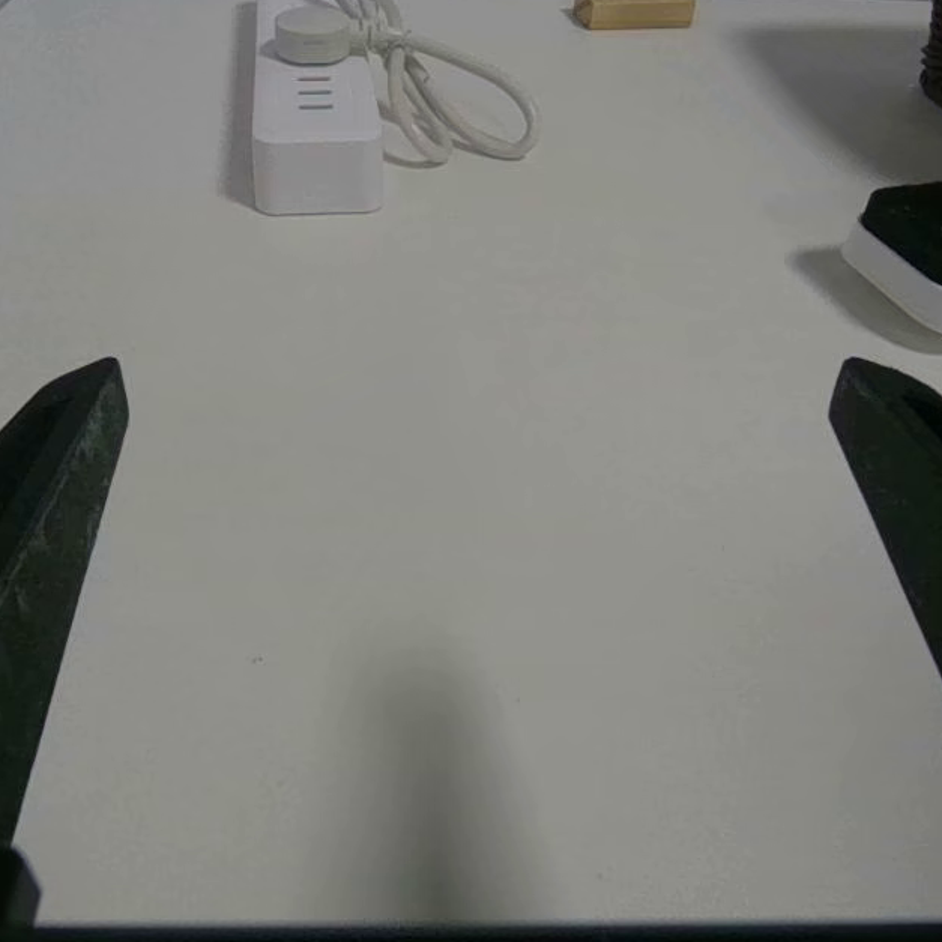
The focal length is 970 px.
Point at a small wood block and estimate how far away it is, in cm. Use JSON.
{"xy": [610, 8], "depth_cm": 52.5}
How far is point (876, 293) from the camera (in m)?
0.342
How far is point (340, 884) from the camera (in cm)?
19.6
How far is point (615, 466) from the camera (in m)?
0.281
